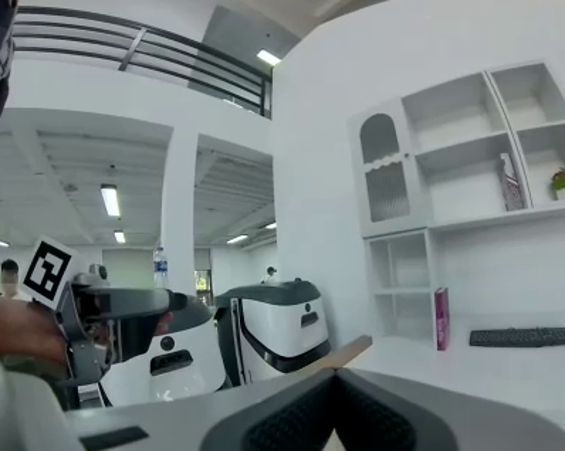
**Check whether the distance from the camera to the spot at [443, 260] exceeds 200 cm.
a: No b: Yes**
a

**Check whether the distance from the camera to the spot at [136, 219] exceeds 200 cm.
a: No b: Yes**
b

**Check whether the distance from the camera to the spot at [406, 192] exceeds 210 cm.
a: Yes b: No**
b

